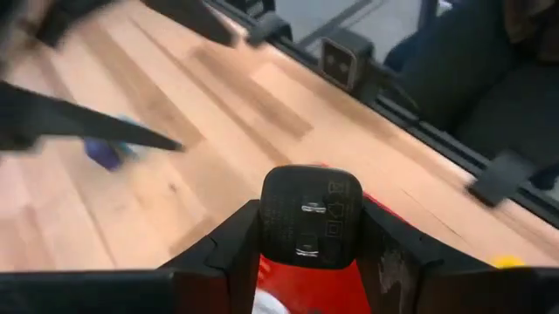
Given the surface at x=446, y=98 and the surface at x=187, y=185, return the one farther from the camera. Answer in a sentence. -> Out of the surface at x=446, y=98 and the surface at x=187, y=185, the one further from the camera is the surface at x=446, y=98.
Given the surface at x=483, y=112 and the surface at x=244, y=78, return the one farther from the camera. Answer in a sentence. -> Out of the surface at x=483, y=112 and the surface at x=244, y=78, the one further from the camera is the surface at x=483, y=112.
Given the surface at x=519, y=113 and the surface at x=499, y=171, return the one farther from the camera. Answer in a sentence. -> Out of the surface at x=519, y=113 and the surface at x=499, y=171, the one further from the camera is the surface at x=519, y=113.
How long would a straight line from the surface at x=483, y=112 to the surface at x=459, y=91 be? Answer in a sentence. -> The distance separating the surface at x=483, y=112 and the surface at x=459, y=91 is roughly 2.7 in.
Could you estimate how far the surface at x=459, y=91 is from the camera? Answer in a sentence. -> In camera coordinates, the surface at x=459, y=91 has a depth of 24.9 in.
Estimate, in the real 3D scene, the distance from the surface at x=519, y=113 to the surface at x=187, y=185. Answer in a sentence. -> Between the surface at x=519, y=113 and the surface at x=187, y=185, the distance is 26.1 in.
